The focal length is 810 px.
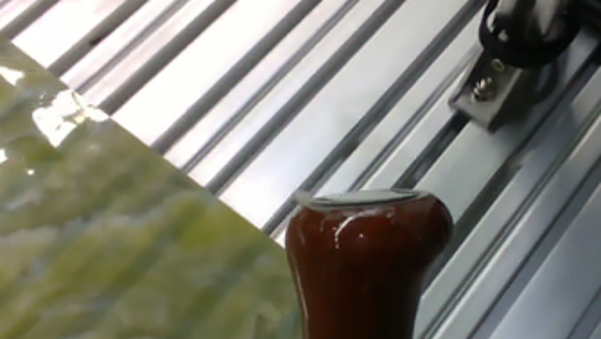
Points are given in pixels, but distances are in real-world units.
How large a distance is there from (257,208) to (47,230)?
0.108 meters

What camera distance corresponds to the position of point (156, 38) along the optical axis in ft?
1.616

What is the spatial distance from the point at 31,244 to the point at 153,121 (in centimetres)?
9.4

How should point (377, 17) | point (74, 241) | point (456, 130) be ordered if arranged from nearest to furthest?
point (74, 241) → point (456, 130) → point (377, 17)

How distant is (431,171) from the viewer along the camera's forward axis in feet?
1.466

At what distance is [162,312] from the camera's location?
1.341 feet

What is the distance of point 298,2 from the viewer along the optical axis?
1.657 feet

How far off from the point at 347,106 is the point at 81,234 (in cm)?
16.1

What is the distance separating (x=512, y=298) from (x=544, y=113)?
0.118 meters

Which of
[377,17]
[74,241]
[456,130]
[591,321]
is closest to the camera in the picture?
[591,321]

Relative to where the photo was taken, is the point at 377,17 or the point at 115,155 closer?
the point at 115,155

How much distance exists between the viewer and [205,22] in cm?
49.8

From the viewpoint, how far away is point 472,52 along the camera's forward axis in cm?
48.6

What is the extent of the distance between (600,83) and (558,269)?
0.414ft

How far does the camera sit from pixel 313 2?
1.657 feet

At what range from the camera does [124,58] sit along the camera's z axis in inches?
19.13

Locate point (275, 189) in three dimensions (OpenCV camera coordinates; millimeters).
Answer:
(-14, 11, 443)

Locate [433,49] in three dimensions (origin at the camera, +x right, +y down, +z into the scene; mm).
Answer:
(80, -72, 488)

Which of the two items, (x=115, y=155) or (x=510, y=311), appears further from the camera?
(x=115, y=155)

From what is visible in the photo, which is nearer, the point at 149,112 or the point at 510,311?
the point at 510,311

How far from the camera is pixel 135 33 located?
494 mm

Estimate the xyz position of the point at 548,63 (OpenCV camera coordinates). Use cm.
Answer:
(13.7, -5.9, 44.3)

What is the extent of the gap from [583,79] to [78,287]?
1.011 ft
